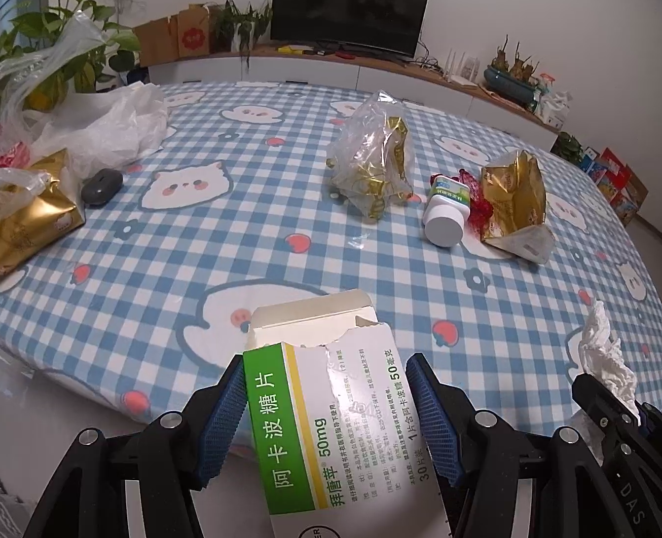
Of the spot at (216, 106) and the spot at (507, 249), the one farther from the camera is the spot at (216, 106).
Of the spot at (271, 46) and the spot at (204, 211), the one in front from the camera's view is the spot at (204, 211).
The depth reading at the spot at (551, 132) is 1222 mm.
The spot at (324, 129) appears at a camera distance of 407 mm.
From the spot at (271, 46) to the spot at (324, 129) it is 1304 mm.
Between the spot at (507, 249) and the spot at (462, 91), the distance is 1327 mm.
